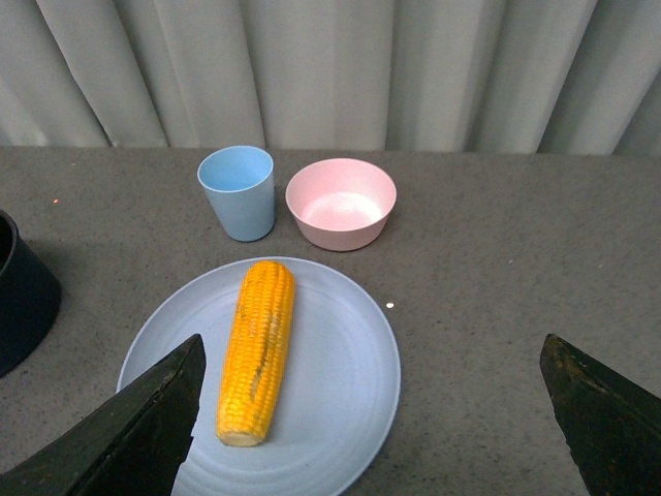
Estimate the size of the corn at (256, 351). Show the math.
Actual span ~ 15.2 cm
Opposite edges: (238, 446), (275, 261)
Apparent span = sqrt((275 - 238)**2 + (446 - 261)**2) = 189 px
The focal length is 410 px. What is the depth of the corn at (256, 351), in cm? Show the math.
Distance from the camera = focal length * actual span / apparent span = 410 * 15.2 / 189 = 33.0 cm
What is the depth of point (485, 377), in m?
0.346
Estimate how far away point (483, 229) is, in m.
0.463
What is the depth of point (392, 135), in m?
0.585
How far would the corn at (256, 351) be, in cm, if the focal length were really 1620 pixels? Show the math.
Distance from the camera = focal length * actual span / apparent span = 1620 * 15.2 / 189 = 130.3 cm
